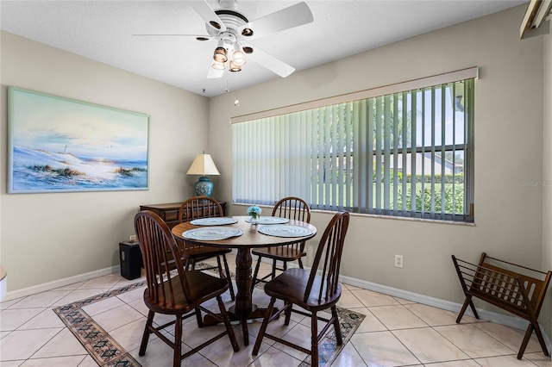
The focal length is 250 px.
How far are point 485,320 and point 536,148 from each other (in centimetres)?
143

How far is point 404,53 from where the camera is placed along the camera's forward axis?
2.42 m

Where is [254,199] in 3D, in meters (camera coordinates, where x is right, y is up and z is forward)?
(-0.32, -0.24, 3.70)

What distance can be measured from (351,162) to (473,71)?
4.26 feet

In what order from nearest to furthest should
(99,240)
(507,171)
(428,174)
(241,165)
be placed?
(507,171) → (428,174) → (99,240) → (241,165)

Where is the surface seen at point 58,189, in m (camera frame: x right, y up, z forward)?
(-2.33, -0.07, 2.63)

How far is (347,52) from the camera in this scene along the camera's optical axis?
2666 mm

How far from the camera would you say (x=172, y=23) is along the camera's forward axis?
85.5 inches

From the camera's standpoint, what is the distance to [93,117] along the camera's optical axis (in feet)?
9.42

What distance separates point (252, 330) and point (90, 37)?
308cm

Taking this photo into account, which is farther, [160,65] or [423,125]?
[160,65]

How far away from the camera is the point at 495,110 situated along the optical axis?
2.02 metres

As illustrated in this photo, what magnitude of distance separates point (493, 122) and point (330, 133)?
1.46 m

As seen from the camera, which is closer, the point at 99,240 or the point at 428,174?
the point at 428,174

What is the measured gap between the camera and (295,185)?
10.7ft

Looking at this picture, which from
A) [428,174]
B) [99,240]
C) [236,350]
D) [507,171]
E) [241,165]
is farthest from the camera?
[241,165]

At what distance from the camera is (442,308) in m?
2.21

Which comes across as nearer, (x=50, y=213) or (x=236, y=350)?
(x=236, y=350)

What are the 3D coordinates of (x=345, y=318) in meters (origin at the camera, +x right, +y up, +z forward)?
(0.58, -1.13, 2.05)

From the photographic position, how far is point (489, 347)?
1690mm

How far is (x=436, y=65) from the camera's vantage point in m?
2.26

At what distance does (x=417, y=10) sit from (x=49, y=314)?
401 centimetres

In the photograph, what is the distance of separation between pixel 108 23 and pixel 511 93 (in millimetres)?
3460
